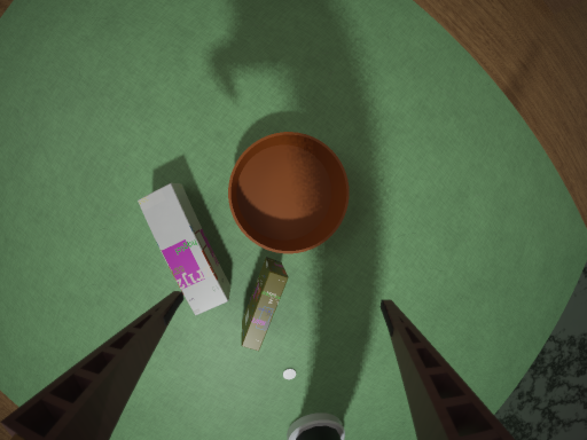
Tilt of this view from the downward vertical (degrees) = 10
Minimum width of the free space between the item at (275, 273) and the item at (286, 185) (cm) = 1.7
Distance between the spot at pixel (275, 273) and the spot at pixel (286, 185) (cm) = 10.8
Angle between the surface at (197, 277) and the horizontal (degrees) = 0
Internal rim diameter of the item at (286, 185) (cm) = 11.9
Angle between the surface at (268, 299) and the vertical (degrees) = 90
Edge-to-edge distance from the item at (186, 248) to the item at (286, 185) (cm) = 4.3
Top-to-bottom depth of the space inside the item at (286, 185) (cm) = 4.5
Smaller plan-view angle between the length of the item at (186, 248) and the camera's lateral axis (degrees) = 66
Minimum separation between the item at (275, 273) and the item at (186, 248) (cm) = 2.7
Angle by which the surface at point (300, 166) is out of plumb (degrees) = 90
